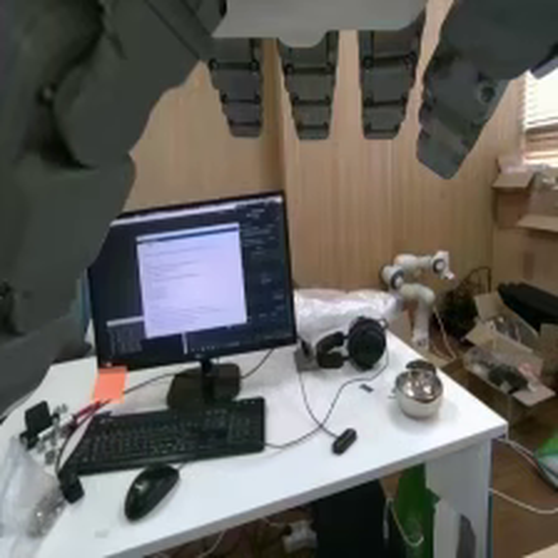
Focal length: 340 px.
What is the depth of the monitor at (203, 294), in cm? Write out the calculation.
Actual span ~ 52.5 cm
Edge pixels: (94, 305), (290, 287)
Span in pixels = sqrt((290 - 94)**2 + (305 - 287)**2) = 197 px
Depth = focal length * actual span / span in pixels = 340 * 52.5 / 197 = 90.6 cm
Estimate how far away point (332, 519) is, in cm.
90.3
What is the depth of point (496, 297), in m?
2.411
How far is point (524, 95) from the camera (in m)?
2.976
